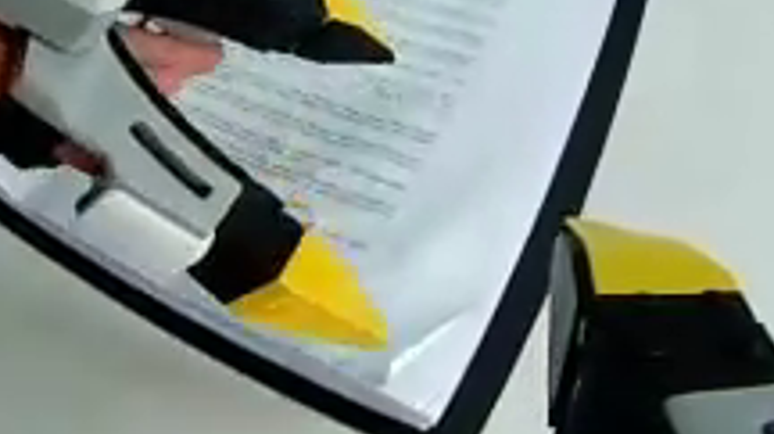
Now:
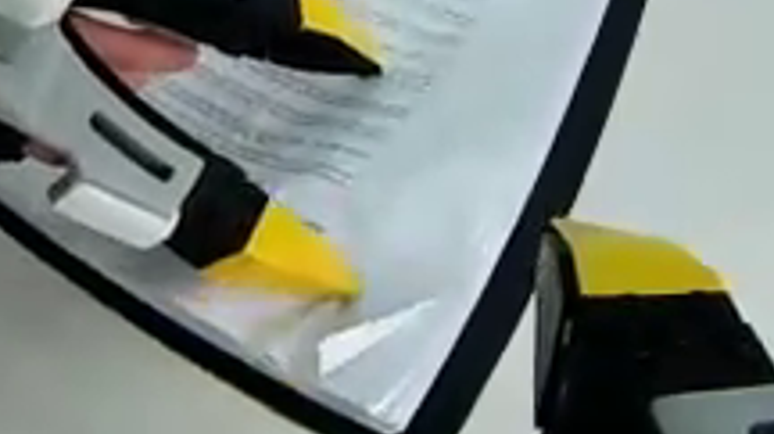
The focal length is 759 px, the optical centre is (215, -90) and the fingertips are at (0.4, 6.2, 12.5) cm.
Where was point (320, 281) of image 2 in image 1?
[352, 323]
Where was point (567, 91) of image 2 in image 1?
[568, 121]
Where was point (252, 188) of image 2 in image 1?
[288, 220]
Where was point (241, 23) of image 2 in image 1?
[269, 19]
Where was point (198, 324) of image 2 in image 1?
[229, 328]
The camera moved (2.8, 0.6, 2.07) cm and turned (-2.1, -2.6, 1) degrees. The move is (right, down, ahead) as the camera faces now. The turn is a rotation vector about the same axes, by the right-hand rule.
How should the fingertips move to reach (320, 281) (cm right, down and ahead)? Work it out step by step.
In image 1: (352, 323)
Lens distortion: too large to triangulate
Estimated depth ≈ 20.1 cm
Right of the camera ≈ 3.1 cm
Down from the camera ≈ 10.8 cm
Offset = (right, down, depth) - fingertips = (3.1, 10.8, 20.1) - (0.4, 6.2, 12.5) = (2.7, 4.6, 7.6) cm
Between the fingers? no
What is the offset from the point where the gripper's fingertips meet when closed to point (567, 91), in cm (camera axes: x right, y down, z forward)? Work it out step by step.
In image 1: (568, 121)
Lens distortion: too large to triangulate
Estimated depth ≈ 25.7 cm
Right of the camera ≈ 13.2 cm
Down from the camera ≈ 6.8 cm
Offset = (right, down, depth) - fingertips = (13.2, 6.8, 25.7) - (0.4, 6.2, 12.5) = (12.8, 0.6, 13.2) cm
Between the fingers? no
